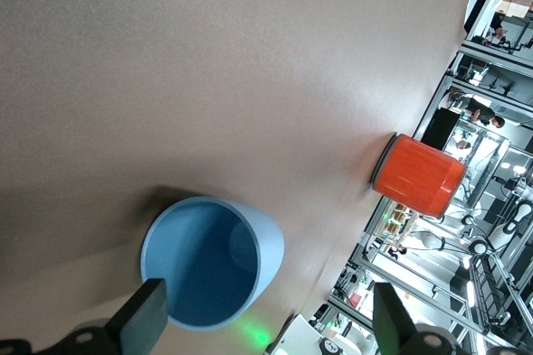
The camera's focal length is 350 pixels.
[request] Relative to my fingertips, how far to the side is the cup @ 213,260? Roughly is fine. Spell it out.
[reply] Six centimetres to the left
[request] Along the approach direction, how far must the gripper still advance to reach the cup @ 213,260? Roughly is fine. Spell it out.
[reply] Twelve centimetres
